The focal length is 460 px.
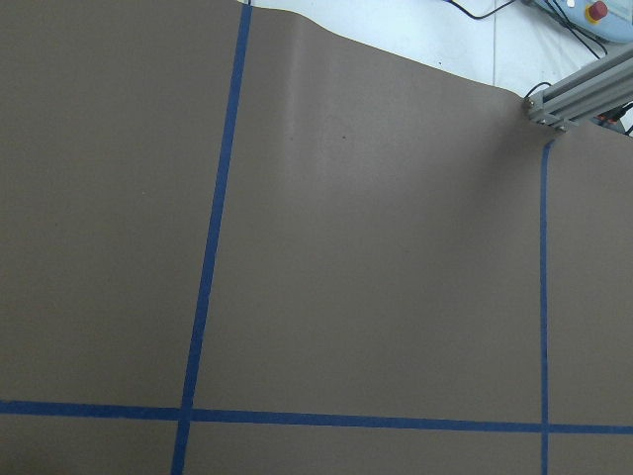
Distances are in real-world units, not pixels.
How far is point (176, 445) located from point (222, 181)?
0.23m

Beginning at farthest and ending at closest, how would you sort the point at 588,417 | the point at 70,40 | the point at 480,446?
the point at 588,417
the point at 480,446
the point at 70,40

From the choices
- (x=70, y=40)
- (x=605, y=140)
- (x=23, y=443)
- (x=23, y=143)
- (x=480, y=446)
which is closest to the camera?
(x=23, y=443)

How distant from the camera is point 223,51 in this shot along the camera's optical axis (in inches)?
17.81

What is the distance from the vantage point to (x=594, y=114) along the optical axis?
1.825ft

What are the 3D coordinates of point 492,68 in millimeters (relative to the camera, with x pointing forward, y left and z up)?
(724, -275, 270)

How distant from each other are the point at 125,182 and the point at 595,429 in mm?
593

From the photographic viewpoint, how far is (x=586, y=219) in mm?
599

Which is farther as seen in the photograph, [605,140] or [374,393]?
[605,140]

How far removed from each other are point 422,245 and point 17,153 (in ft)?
1.28

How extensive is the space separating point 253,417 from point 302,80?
13.12 inches

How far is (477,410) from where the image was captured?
1.620ft

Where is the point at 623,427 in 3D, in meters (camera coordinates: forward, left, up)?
(0.567, -0.381, -0.232)

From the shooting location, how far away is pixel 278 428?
41.5 cm

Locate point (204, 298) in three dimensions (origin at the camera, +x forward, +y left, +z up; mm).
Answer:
(410, 100, -52)

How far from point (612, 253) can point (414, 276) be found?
310mm

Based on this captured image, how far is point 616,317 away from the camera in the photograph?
0.59 meters

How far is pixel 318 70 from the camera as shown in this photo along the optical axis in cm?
48.8

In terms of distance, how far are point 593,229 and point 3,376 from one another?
0.66 metres

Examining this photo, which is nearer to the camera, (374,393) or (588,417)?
(374,393)

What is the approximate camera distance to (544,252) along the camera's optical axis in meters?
0.56

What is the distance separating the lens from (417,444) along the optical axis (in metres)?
0.46
